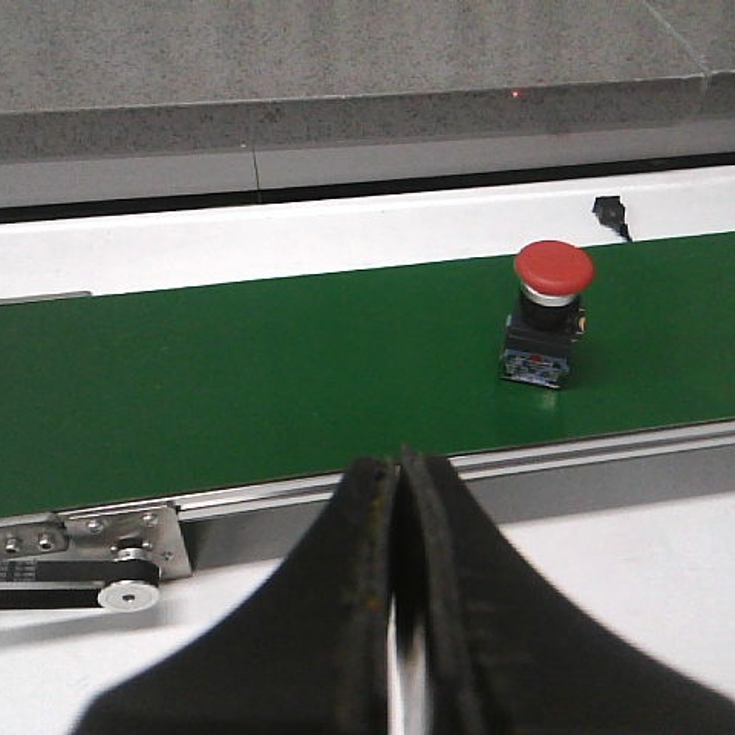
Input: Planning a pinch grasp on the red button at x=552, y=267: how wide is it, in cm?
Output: 3.6 centimetres wide.
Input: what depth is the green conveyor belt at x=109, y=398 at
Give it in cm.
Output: 39.4 centimetres or so.
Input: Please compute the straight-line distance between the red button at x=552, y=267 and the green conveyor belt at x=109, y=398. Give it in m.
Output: roughly 0.236 metres
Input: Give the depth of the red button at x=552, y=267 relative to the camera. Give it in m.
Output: Maybe 0.356 metres.
